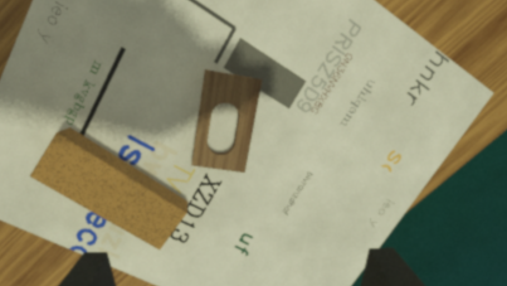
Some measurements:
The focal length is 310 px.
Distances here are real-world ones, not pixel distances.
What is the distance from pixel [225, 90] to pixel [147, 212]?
12 centimeters
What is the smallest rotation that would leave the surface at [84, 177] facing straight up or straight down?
0°
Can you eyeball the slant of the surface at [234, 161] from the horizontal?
0°
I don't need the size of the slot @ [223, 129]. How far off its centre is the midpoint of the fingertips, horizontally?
2 centimeters
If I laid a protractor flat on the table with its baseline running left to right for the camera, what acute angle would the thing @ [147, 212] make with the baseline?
37°
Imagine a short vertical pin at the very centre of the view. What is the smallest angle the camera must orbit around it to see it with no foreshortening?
75°
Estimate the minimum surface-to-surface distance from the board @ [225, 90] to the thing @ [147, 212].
3 centimeters
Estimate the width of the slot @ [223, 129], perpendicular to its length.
2 centimeters
